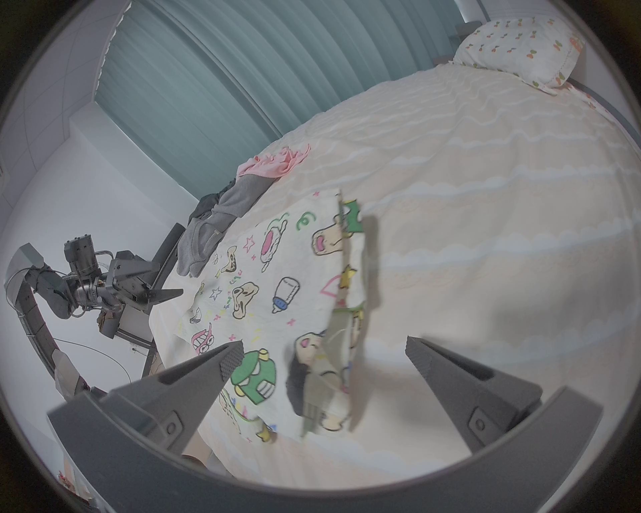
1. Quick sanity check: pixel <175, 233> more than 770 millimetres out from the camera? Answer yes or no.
yes
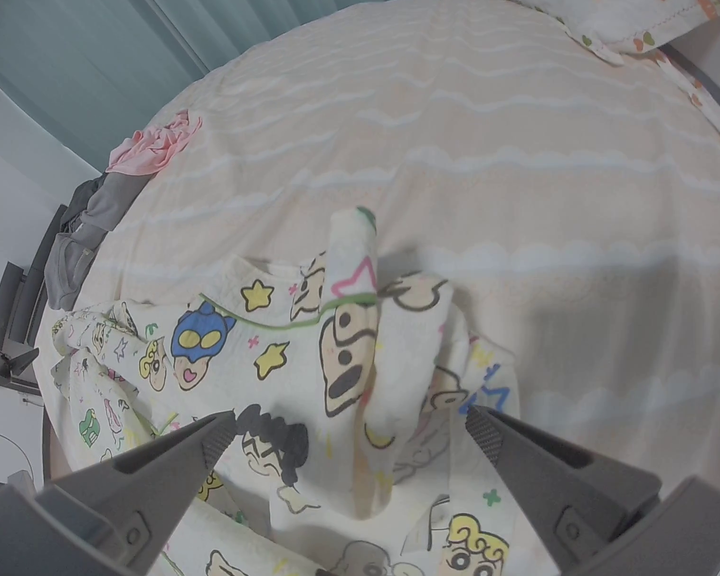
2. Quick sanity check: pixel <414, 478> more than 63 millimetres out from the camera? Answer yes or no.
yes
